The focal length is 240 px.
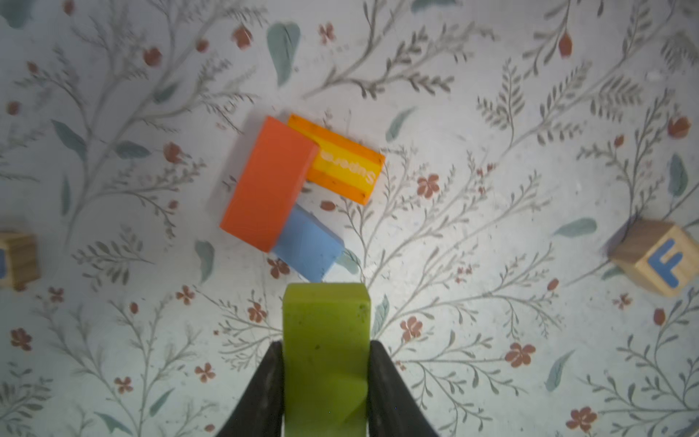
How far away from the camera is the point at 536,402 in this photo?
16.7cm

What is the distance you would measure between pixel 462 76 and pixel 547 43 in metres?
0.048

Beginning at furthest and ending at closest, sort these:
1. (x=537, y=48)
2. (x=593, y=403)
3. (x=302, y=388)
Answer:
1. (x=593, y=403)
2. (x=537, y=48)
3. (x=302, y=388)

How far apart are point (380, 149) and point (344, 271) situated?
0.076m

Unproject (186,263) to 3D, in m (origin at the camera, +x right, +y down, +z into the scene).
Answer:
(-0.094, 0.029, 0.164)

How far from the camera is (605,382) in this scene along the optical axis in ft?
0.535

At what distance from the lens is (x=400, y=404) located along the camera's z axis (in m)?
0.063

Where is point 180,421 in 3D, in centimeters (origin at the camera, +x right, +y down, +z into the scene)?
(-10.8, 14.1, 18.1)

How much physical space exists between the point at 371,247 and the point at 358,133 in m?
0.067

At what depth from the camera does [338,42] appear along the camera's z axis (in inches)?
5.60

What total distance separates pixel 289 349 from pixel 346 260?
83 mm

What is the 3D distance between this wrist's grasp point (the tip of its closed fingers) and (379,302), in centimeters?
7.6

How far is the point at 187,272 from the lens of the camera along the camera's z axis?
0.165m

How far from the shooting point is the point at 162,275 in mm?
166

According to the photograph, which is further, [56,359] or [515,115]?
[56,359]

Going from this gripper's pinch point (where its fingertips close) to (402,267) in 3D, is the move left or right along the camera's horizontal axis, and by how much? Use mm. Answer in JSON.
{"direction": "right", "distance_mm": 48}

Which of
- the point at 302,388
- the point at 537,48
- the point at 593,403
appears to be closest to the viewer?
the point at 302,388

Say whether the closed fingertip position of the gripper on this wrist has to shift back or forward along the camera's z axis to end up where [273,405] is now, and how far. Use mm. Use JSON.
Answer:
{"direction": "back", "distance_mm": 22}

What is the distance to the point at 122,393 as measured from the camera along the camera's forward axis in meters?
0.180

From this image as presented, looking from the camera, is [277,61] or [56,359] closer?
[277,61]

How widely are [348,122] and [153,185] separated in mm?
129

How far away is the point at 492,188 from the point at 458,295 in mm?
67

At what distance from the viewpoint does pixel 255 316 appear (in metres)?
0.167

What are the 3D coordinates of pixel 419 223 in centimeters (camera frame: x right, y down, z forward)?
(5.7, 0.4, 15.4)

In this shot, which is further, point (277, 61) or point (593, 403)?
point (593, 403)

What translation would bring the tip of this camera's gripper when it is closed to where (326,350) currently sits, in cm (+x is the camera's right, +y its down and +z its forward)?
(0.0, -1.0, -1.4)

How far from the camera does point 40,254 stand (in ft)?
0.550
